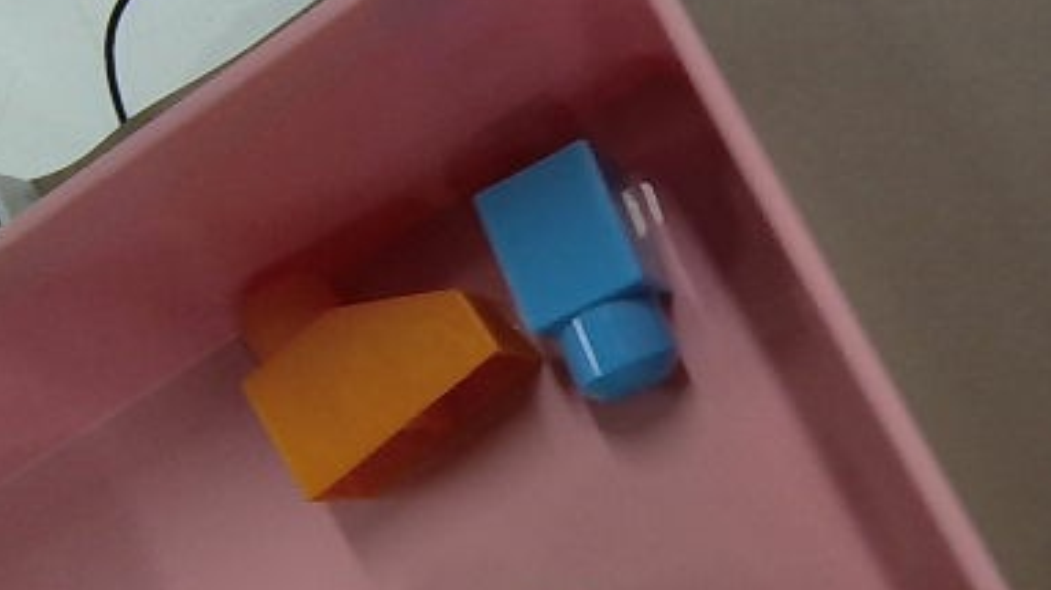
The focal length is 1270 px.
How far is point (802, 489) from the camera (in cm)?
30.9
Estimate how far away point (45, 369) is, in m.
0.325
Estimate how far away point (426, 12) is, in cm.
25.9
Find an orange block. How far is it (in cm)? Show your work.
Pixel: (382, 382)
Opposite edges: (278, 446), (496, 313)
Size in pixels = √((496 - 278)² + (446 - 313)²) = 255 px
True size ≈ 6.5 cm
Distance from the camera = focal length × true size / size in pixels = 1270 × 6.5 / 255 = 32.4 cm
